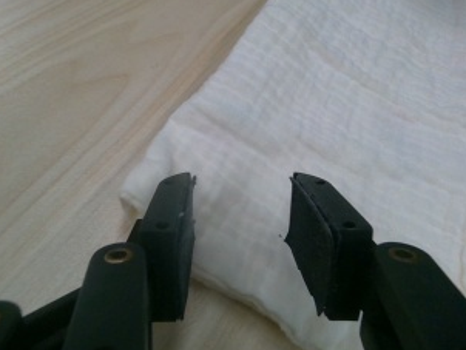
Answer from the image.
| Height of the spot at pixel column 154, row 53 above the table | 0 centimetres |
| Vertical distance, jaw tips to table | 2 centimetres |
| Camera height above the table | 12 centimetres |
